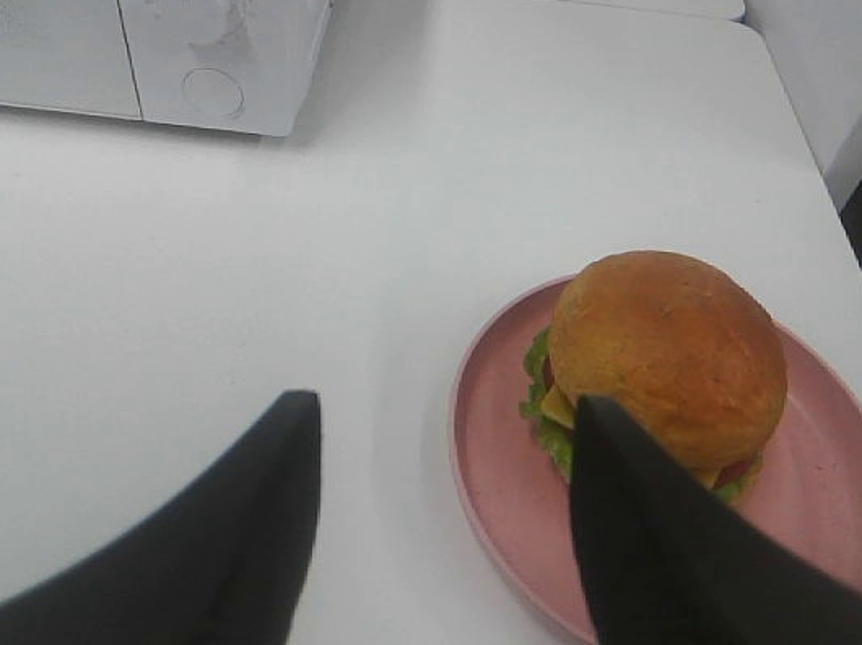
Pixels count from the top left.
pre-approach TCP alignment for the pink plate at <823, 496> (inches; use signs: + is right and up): (+7, -7)
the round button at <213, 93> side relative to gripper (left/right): left
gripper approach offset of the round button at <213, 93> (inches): 15
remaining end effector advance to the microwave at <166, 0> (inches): 14
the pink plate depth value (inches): 15
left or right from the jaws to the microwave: left
